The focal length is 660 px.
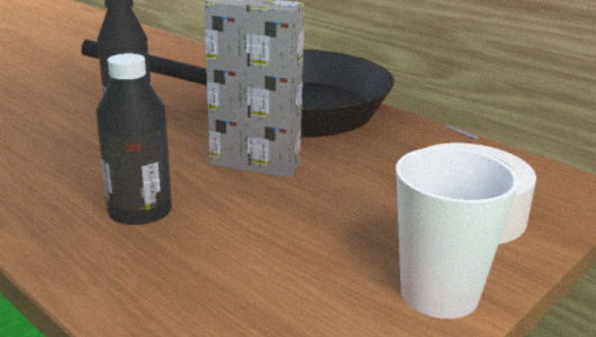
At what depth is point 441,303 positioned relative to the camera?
1.588ft

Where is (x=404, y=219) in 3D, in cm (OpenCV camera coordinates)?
(7.6, 3.7, 47.3)

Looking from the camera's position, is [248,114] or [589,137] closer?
[248,114]

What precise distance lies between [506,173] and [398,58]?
714 mm

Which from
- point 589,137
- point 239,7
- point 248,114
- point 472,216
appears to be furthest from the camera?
point 589,137

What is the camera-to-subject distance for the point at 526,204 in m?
0.582

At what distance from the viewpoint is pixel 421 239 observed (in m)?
0.463

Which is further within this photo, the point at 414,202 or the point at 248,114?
the point at 248,114

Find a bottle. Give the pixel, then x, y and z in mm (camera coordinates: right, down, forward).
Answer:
(134, 145), at (-139, -20, 565)

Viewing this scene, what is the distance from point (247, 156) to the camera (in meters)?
0.692

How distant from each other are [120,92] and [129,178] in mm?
76

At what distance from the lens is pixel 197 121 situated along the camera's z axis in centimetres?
81.9

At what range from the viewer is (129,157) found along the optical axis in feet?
1.869

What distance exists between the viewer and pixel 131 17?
0.722 metres

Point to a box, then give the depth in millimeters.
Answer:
(255, 83), 653 millimeters

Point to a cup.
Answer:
[449, 227]

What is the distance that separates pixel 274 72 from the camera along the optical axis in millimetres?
642

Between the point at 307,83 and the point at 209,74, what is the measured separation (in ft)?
0.986

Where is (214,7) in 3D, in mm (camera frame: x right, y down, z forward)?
(-80, -154, 632)
